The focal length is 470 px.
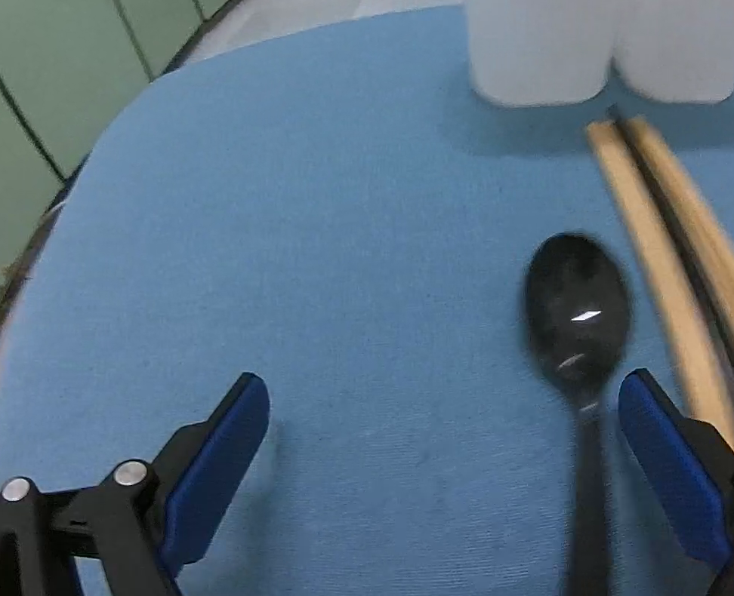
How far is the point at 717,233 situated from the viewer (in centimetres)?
12.6

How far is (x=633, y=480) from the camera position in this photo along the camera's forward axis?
0.336ft

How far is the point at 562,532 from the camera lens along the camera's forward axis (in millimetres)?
101

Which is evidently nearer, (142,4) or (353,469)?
(353,469)

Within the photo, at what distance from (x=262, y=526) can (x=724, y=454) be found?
4.60 inches

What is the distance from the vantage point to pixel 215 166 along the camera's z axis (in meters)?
0.211

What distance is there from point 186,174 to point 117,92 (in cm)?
136.4

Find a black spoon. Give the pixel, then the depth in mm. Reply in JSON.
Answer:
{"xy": [580, 328], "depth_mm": 119}

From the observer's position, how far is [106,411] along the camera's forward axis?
151 mm

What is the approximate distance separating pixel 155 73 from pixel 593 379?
1671 millimetres

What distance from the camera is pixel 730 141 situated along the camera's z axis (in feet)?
0.500

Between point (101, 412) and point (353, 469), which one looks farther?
point (101, 412)

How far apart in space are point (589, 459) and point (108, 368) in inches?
6.66

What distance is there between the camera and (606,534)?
0.097m

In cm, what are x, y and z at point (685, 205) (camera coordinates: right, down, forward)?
(11.3, -3.1, 13.5)

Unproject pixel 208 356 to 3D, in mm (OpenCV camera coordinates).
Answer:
(-55, 21, 154)

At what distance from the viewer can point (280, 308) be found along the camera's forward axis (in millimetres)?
159
